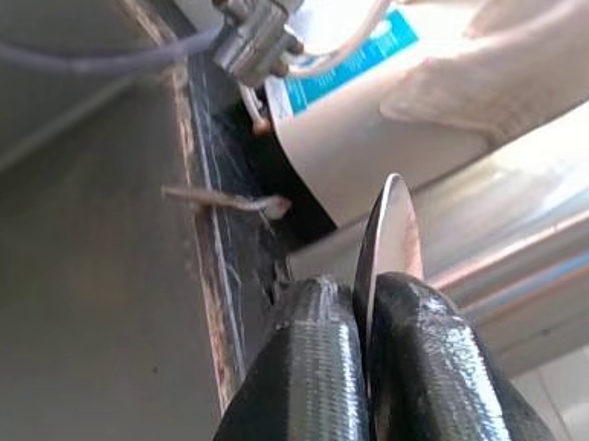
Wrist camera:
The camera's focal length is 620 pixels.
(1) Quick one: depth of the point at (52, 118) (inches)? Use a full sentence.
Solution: The camera is separated from the point at (52, 118) by 18.0 inches.
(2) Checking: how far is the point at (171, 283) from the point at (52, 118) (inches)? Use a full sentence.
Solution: The segment joining the point at (171, 283) and the point at (52, 118) has a length of 8.3 inches.
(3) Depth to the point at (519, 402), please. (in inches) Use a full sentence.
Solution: The camera sees the point at (519, 402) at a depth of 2.5 inches.
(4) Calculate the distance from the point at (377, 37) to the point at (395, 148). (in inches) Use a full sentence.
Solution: The vector from the point at (377, 37) to the point at (395, 148) has a length of 3.3 inches.
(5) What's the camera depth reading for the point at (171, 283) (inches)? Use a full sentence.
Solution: In camera coordinates, the point at (171, 283) has a depth of 12.5 inches.
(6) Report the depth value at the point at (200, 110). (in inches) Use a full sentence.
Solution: The distance from the camera to the point at (200, 110) is 16.1 inches.
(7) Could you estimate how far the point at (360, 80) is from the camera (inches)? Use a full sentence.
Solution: Looking through the camera, the point at (360, 80) is about 16.8 inches away.
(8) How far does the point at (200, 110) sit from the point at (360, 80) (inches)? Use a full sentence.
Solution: Taking depth into account, the point at (360, 80) and the point at (200, 110) are 4.4 inches apart.
